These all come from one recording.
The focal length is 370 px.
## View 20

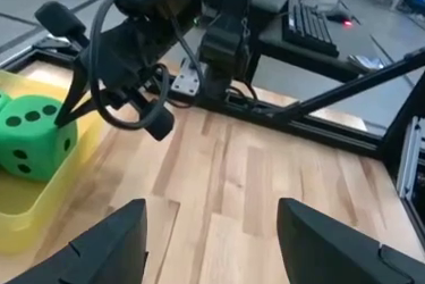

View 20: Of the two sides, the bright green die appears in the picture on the left.
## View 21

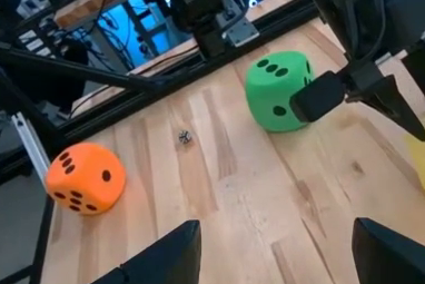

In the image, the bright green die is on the right.
